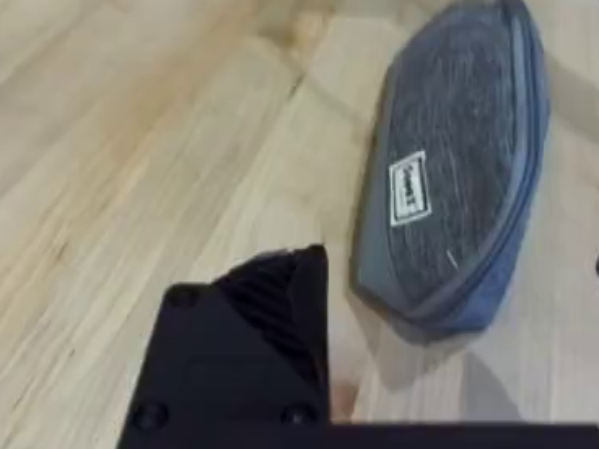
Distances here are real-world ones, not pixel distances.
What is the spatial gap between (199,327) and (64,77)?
242mm

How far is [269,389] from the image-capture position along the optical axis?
4.83 inches

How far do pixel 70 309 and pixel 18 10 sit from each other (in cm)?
20.3

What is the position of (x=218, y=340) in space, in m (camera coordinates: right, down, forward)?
(-0.018, 0.027, 0.138)

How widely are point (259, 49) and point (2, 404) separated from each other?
10.02 inches

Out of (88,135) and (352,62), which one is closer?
(88,135)

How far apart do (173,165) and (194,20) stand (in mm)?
127

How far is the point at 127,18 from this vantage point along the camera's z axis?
37.4 cm

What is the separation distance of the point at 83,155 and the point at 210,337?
0.196 metres

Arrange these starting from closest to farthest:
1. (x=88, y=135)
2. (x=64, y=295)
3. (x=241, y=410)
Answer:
(x=241, y=410) < (x=64, y=295) < (x=88, y=135)

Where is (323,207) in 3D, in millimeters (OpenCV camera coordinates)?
(13, -9, 319)

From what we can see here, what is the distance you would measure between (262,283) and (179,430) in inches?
2.14

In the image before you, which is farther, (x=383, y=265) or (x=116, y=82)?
(x=116, y=82)

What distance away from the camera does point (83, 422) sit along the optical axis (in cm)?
23.1

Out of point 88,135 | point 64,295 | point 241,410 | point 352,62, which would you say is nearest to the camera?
point 241,410

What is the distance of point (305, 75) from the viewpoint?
1.248 ft

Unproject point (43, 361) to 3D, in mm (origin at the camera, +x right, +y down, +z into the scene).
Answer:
(-101, 54, 240)

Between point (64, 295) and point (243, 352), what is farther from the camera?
point (64, 295)

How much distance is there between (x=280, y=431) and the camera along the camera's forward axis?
10.5 centimetres

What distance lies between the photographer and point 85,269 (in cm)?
26.7

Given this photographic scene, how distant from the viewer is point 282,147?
338mm

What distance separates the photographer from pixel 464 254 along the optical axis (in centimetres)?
22.8

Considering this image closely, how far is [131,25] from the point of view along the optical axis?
371 mm
